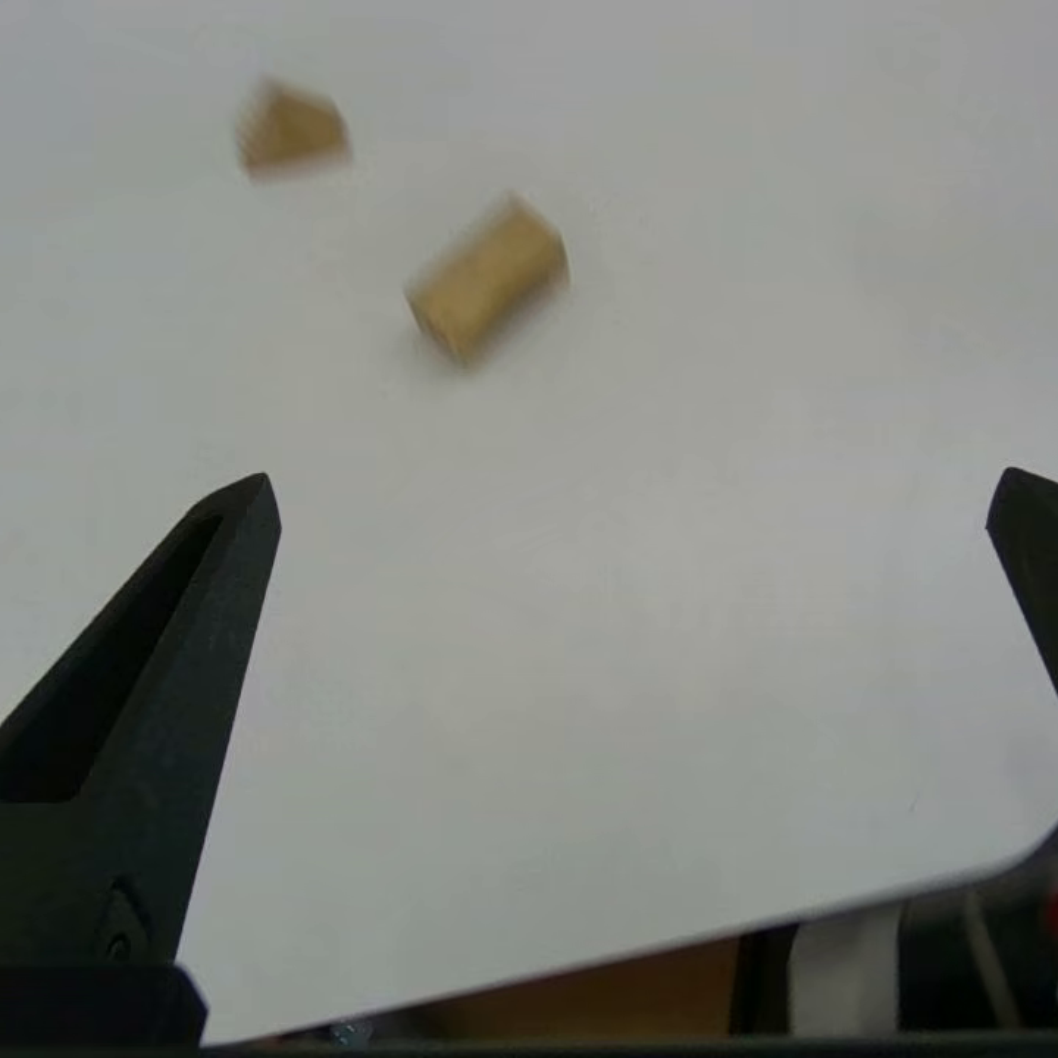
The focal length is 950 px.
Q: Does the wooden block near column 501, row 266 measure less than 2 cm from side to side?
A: no
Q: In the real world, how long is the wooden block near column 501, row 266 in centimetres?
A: 6.5 cm
